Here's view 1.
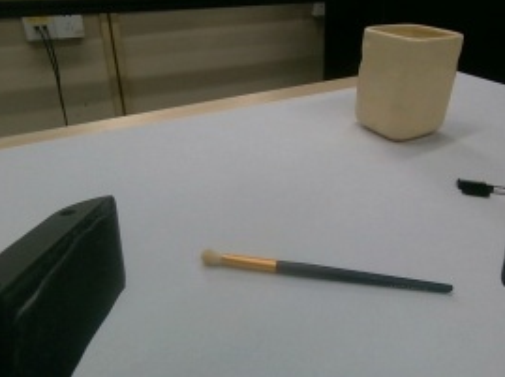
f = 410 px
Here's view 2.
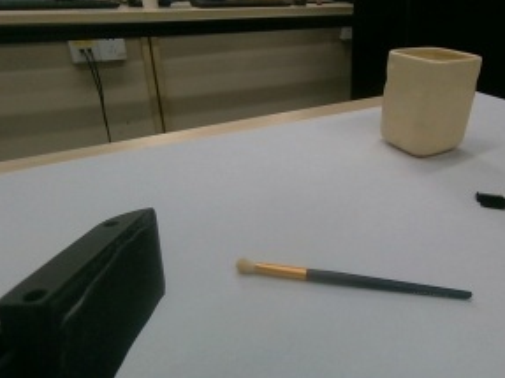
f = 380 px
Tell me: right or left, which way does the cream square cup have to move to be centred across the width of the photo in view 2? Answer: left
